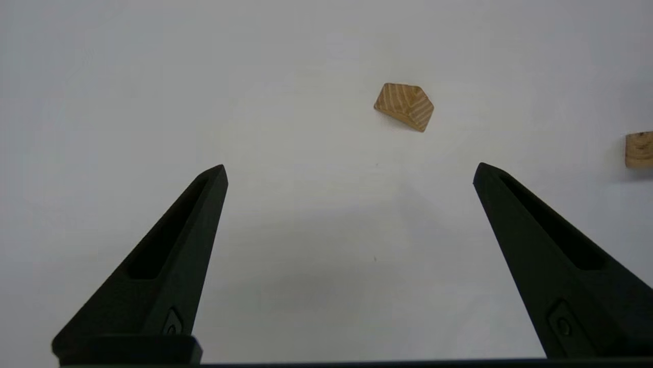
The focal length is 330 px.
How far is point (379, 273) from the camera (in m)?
0.283
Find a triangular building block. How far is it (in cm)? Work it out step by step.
Pixel: (404, 107)
Endpoints: (381, 90), (431, 115)
Size in pixels = sqrt((431 - 381)^2 + (115 - 90)^2) = 56 px
Physical size ≈ 4.8 cm
Distance from the camera = focal length * physical size / size in pixels = 330 * 4.8 / 56 = 28.3 cm
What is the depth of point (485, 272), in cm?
28.9
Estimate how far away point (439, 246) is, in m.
0.286
